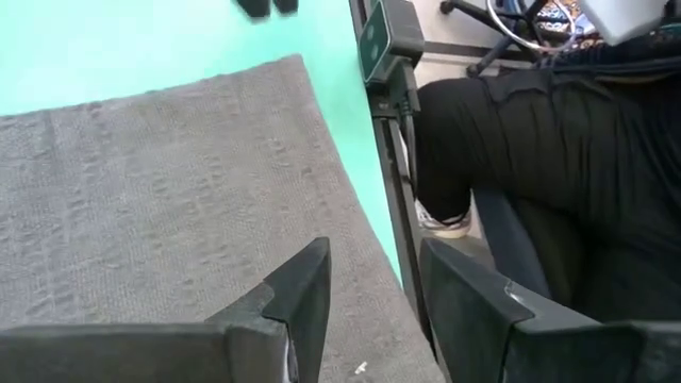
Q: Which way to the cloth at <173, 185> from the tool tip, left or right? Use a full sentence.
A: Relative to the end effector, the cloth at <173, 185> falls on the left.
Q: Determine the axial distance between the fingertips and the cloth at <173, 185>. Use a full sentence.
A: The forward offset of the cloth at <173, 185> from the gripper's fingertips along the approach axis is 0.091m.
